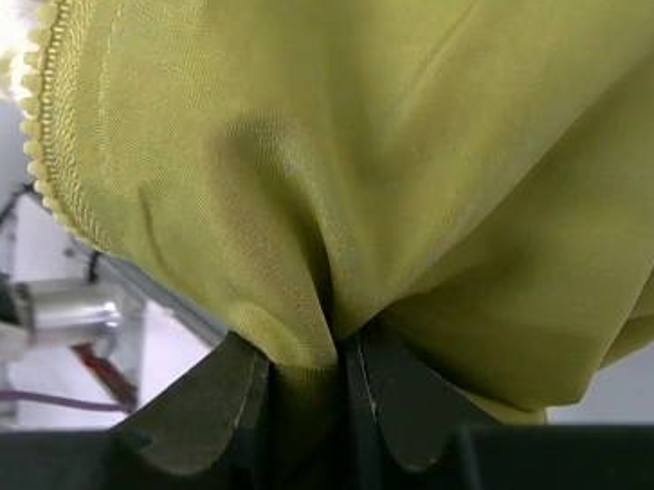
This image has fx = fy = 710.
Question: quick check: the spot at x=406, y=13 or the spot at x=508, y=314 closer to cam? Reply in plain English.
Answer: The spot at x=406, y=13 is nearer.

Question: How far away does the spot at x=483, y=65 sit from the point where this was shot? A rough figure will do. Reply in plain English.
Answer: It's 5 in away.

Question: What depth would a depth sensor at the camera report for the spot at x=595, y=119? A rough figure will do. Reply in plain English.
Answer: 5 in.

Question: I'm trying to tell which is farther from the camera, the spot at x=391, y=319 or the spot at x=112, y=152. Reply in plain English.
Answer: The spot at x=391, y=319 is the more distant one.

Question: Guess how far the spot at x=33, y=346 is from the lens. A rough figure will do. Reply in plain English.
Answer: 26 in from the camera.

